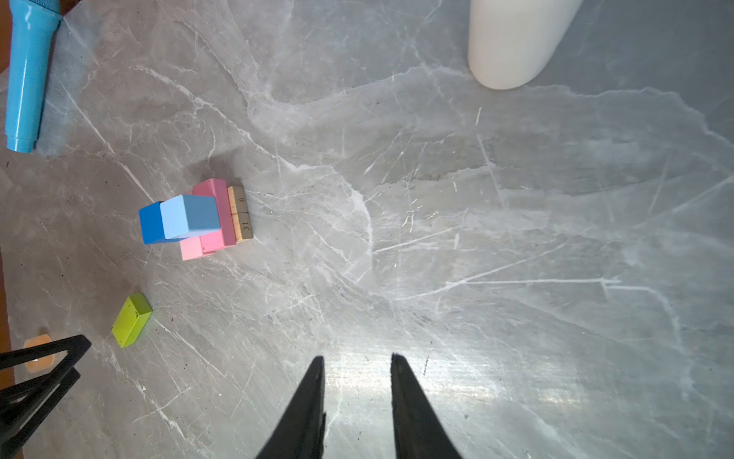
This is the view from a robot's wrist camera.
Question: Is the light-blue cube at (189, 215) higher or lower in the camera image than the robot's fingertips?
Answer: Higher.

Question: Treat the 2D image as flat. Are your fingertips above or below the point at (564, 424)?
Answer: Above.

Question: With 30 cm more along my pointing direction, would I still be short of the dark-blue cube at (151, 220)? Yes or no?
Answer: No.

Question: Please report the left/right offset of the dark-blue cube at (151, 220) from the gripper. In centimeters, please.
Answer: left by 17.6

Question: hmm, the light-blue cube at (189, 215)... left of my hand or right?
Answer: left

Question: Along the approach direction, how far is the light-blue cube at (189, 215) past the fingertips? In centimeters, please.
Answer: 12.9

